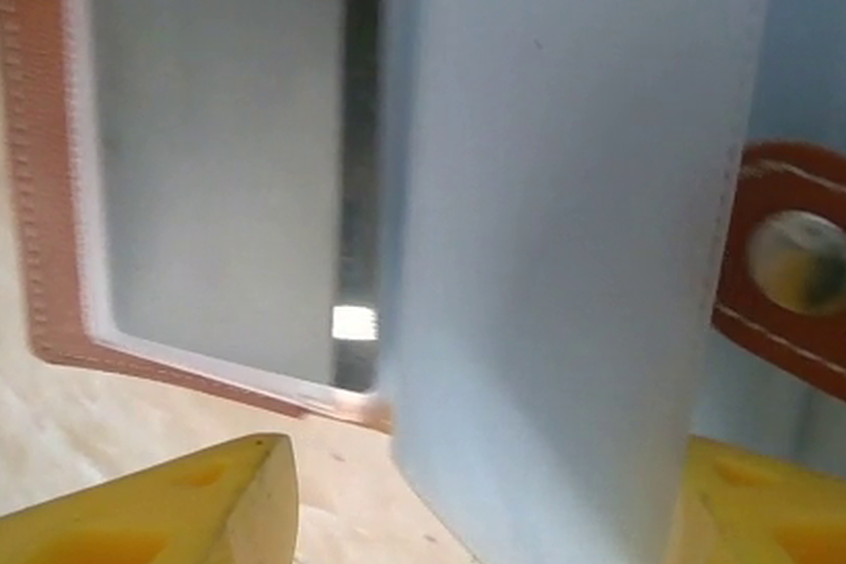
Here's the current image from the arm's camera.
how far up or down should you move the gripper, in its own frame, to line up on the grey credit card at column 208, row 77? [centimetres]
The TCP, moving up or down in gripper coordinates to center on the grey credit card at column 208, row 77, needs to go 2.9 centimetres up.

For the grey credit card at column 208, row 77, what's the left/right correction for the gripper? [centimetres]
4.1 centimetres to the left, roughly.

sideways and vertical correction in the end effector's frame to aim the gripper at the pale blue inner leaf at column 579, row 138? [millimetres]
The gripper should go 11 millimetres to the right and 38 millimetres up.

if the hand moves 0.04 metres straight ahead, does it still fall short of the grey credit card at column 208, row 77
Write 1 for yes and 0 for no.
1

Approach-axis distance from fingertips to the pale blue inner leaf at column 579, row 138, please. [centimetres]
Approximately 1.0 centimetres.

